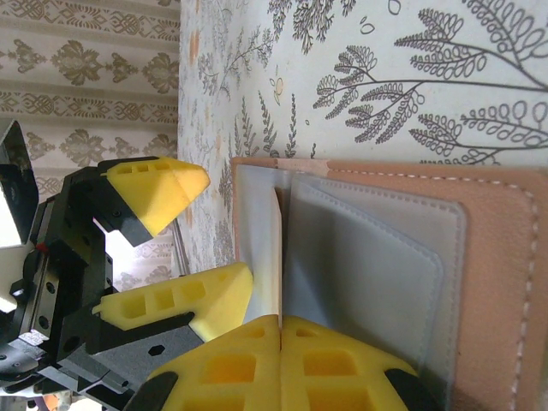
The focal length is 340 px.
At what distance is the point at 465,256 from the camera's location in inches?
2.29

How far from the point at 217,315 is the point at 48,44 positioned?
0.593 meters

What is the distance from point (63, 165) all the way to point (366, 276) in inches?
25.65

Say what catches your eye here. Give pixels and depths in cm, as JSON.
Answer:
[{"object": "thin pale sheet", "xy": [276, 248], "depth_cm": 13.3}]

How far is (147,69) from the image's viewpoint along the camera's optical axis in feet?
1.913

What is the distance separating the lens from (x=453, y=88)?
2.52 inches

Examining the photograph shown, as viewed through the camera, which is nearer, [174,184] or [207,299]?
[207,299]

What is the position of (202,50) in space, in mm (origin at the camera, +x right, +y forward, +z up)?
(-72, 323, 151)

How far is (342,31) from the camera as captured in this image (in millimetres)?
99

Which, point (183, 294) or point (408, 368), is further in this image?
point (183, 294)

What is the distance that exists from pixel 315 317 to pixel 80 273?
0.133m

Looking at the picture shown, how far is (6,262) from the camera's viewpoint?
15.4 centimetres

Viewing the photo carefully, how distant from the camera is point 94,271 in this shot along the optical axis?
0.609 feet

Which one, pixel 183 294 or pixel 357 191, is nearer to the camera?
pixel 357 191

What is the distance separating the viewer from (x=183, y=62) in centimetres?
46.4

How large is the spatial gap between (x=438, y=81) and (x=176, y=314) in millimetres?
116

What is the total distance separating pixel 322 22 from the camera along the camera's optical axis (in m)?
0.110

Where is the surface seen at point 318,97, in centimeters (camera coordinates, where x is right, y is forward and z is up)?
(1.4, 11.4, 3.7)
